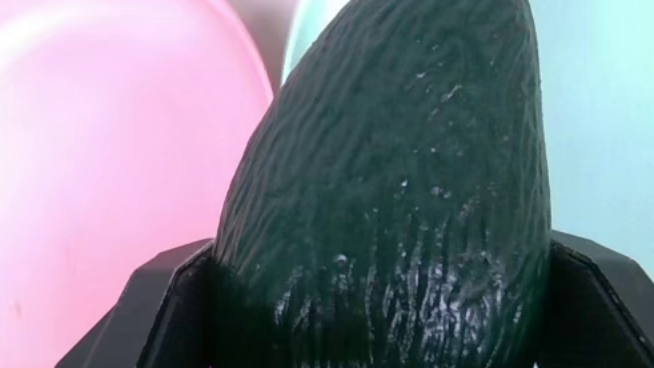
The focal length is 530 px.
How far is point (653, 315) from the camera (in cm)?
6.6
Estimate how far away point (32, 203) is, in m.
0.221
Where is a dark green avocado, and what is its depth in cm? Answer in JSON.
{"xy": [381, 244], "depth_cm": 7.0}
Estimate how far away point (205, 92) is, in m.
0.200
